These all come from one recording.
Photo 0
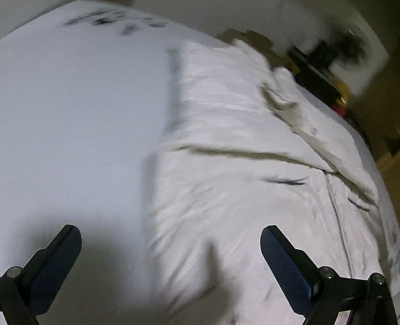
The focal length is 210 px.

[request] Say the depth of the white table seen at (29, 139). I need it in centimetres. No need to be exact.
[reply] 17 cm
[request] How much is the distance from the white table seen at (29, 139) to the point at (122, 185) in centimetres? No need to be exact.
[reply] 11 cm
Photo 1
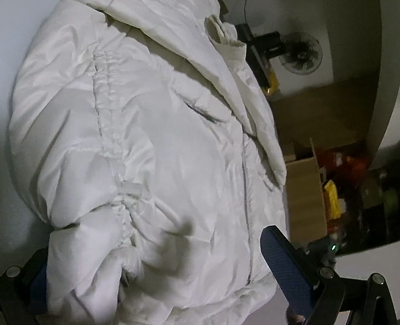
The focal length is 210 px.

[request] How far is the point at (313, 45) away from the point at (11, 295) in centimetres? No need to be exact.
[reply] 209 cm
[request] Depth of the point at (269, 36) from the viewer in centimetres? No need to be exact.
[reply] 150 cm
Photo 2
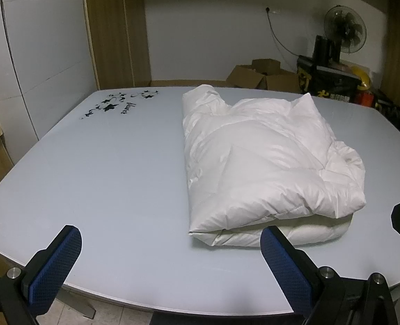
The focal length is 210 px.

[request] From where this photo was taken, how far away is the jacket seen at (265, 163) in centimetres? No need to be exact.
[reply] 27 cm
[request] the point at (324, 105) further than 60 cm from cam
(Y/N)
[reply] Y
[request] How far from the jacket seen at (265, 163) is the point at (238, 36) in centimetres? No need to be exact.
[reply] 177 cm
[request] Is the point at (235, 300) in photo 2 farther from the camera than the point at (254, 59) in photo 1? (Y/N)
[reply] N
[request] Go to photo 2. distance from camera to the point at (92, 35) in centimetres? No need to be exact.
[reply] 78 cm
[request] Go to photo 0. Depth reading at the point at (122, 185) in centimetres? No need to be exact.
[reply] 20 cm
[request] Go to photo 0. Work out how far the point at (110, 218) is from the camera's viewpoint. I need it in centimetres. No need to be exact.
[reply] 17 cm
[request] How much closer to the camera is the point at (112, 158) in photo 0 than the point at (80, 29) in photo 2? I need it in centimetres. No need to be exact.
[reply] 47 cm
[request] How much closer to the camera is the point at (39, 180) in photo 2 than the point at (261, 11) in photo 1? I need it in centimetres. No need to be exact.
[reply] 112 cm
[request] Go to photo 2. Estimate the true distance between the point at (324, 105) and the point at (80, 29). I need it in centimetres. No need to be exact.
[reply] 106 cm
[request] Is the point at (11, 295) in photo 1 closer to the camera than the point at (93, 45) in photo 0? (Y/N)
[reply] Y
